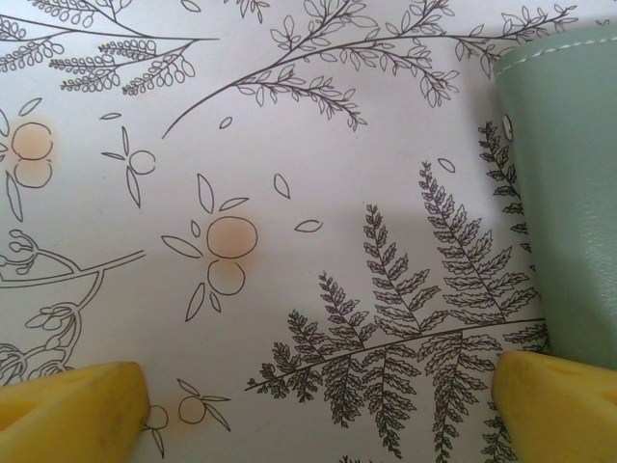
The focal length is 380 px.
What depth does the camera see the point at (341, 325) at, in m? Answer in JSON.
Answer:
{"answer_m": 0.09}
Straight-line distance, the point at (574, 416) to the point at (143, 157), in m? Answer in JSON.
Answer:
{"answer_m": 0.11}
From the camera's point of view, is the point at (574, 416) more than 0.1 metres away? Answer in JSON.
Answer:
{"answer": false}
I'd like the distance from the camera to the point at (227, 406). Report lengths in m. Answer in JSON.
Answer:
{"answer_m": 0.09}
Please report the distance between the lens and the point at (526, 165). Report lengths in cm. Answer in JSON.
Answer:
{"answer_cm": 9}
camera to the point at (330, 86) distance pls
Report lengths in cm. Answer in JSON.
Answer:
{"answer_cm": 10}
